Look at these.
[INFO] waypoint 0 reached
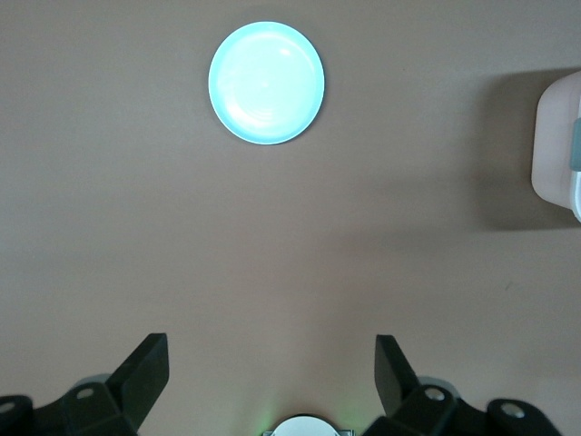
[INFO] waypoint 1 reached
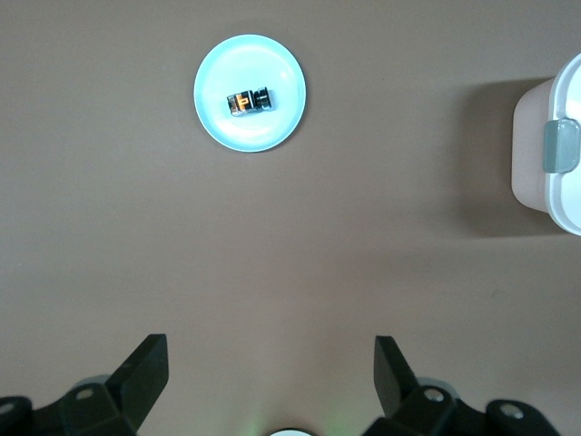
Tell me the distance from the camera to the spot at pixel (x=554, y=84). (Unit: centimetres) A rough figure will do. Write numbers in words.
forty-four centimetres
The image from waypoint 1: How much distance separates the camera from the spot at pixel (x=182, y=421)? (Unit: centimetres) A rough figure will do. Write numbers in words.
seventy centimetres
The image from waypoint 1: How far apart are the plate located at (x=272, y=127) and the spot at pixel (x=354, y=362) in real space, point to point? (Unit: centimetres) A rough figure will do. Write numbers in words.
forty-five centimetres
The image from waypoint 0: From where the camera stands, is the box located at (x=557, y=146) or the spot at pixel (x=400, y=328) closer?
the box located at (x=557, y=146)
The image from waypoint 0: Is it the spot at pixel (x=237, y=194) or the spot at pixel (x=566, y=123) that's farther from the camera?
the spot at pixel (x=237, y=194)
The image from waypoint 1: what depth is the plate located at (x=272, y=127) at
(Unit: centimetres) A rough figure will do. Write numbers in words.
fifty-nine centimetres
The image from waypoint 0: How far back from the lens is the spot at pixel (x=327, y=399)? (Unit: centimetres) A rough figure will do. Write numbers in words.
seventy centimetres
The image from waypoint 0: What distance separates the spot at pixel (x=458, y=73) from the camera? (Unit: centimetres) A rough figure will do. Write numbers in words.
fifty-six centimetres
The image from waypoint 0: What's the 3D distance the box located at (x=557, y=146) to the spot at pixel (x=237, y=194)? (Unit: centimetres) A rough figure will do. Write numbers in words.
forty-nine centimetres
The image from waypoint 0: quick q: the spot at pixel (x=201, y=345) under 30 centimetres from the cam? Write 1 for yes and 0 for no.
0
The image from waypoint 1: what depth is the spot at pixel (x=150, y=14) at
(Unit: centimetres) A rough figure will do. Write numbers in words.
fifty-eight centimetres
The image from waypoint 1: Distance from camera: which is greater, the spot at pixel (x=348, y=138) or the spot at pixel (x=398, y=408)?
the spot at pixel (x=348, y=138)
